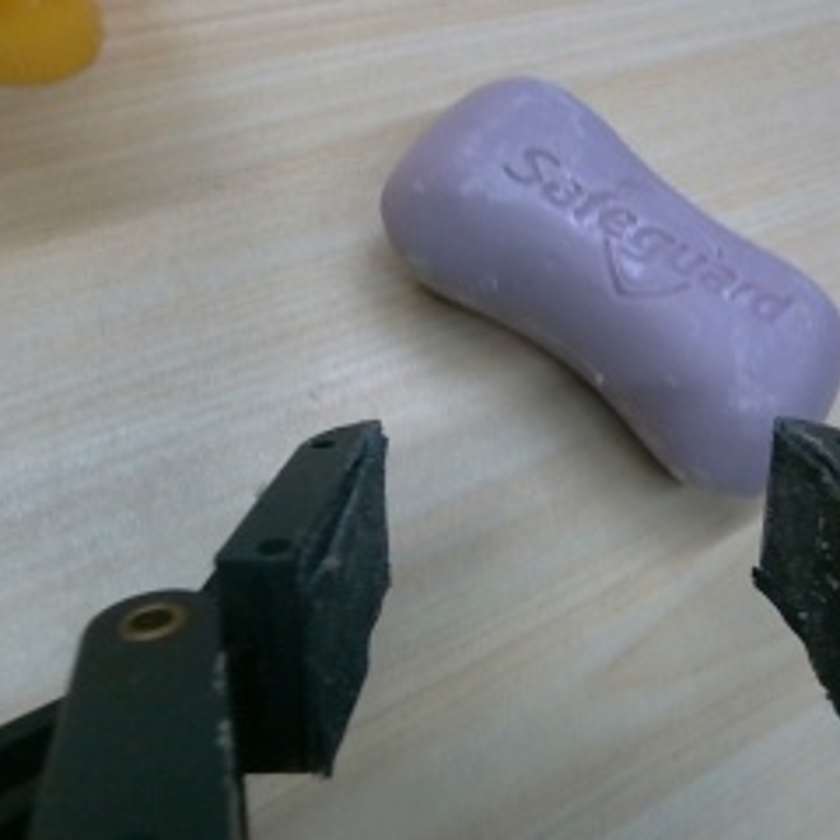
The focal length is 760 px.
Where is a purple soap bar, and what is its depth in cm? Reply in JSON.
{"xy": [540, 229], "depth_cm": 12.8}
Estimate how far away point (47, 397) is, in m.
0.13
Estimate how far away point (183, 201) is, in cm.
14.5
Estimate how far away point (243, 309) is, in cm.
14.2
